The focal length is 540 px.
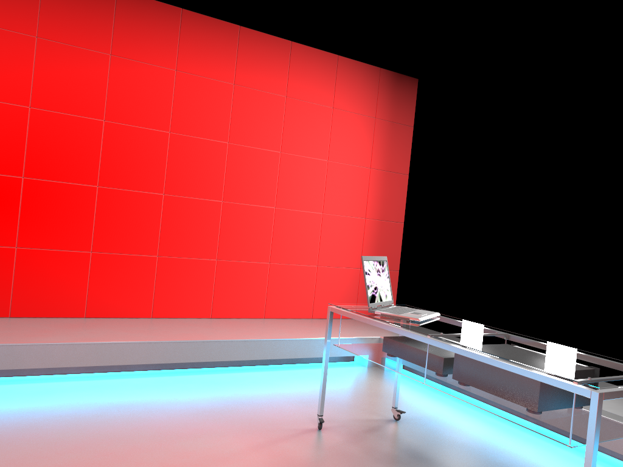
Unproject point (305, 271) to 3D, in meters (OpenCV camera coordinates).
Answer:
(-0.05, 0.35, 5.03)

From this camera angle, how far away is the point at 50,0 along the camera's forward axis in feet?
12.6

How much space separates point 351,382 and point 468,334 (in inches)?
68.8

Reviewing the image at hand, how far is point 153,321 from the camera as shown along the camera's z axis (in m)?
4.22

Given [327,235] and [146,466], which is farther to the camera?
[327,235]

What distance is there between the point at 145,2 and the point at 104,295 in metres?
2.29

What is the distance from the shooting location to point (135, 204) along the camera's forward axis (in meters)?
4.22

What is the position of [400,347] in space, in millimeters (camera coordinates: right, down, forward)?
(438, 561, 2654)

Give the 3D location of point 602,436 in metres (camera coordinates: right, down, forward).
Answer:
(0.98, 0.69, 1.82)

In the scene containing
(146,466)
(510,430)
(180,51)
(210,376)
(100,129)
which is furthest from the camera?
(180,51)

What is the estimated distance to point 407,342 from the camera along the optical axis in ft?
8.83

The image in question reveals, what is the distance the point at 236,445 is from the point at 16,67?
2997 mm

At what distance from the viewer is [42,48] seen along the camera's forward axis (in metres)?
3.84

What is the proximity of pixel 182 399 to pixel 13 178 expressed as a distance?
1997 millimetres

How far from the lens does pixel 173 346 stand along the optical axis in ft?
11.9

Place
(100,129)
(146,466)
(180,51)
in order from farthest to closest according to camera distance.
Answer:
(180,51) > (100,129) > (146,466)

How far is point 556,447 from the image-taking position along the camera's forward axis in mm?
3029

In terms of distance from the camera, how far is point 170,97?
14.1 ft

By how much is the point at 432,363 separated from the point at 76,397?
2013mm

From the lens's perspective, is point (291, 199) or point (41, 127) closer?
point (41, 127)

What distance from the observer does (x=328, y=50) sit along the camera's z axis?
16.5 feet

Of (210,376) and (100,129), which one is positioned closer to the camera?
(210,376)

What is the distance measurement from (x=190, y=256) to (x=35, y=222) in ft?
3.85
